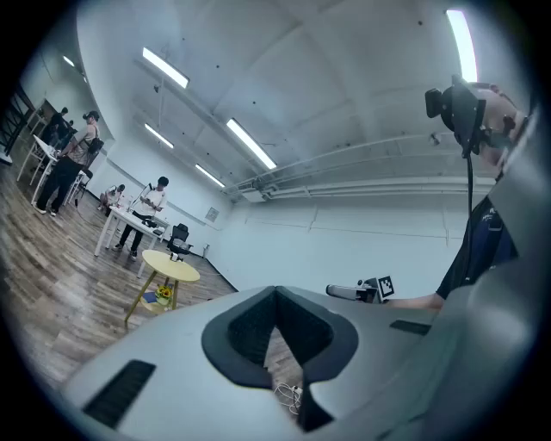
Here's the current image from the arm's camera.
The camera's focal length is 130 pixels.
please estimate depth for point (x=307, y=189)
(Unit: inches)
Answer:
Approx. 108.4 in
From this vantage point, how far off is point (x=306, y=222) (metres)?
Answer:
Approx. 3.139 m
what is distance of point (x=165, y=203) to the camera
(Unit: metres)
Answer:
Approx. 2.180 m
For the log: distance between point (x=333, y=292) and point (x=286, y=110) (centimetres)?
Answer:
Approx. 310.1 cm
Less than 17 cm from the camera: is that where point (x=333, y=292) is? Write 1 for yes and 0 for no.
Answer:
0
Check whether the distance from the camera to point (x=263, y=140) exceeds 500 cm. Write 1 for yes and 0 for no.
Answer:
0
